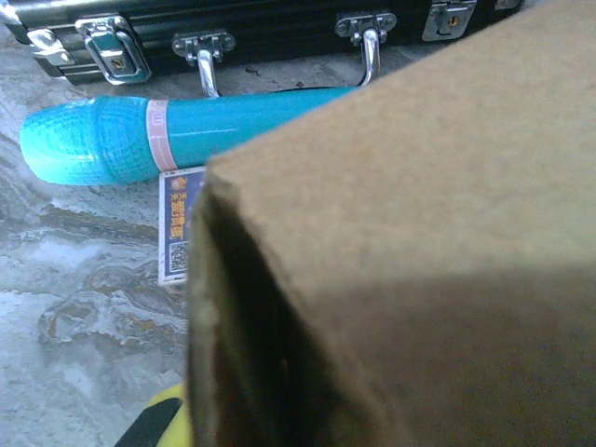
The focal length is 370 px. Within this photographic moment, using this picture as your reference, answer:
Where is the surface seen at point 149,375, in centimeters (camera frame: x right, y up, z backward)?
(-6.9, -6.8, -16.4)

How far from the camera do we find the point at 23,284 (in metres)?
0.183

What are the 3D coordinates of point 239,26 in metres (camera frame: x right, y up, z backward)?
(-0.035, 0.111, -0.204)

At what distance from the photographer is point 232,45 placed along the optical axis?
0.211 m

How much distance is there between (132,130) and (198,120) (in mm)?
31

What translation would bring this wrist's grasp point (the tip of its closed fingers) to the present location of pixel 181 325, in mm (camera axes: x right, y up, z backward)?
(-59, -13, -79)

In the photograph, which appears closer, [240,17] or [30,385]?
[30,385]

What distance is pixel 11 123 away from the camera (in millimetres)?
227

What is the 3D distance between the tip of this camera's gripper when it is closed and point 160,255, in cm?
10.2

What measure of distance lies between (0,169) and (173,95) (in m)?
0.110

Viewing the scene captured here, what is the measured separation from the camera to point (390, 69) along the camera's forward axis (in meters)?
0.233

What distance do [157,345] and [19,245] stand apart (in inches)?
3.86

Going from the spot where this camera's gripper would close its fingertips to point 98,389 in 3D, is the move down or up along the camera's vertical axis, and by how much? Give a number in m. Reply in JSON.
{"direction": "down", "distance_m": 0.039}

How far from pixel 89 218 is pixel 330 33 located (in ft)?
0.568

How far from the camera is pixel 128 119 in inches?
6.73

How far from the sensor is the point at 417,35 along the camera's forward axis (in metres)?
0.227

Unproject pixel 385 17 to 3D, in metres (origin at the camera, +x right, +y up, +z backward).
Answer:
(0.047, 0.119, -0.208)

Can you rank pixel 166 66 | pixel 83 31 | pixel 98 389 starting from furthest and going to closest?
pixel 166 66
pixel 83 31
pixel 98 389

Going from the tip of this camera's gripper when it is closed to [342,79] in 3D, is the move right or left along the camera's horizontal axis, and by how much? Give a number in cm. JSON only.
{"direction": "right", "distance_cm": 2.4}

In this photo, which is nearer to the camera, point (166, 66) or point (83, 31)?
point (83, 31)

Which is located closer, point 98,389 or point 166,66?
point 98,389

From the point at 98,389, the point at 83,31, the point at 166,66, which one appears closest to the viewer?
the point at 98,389

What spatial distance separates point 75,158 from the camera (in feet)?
0.559

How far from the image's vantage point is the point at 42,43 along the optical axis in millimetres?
196

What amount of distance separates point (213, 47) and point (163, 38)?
0.092 feet

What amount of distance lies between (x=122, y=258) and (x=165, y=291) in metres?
0.031

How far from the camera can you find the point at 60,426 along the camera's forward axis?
0.512 feet
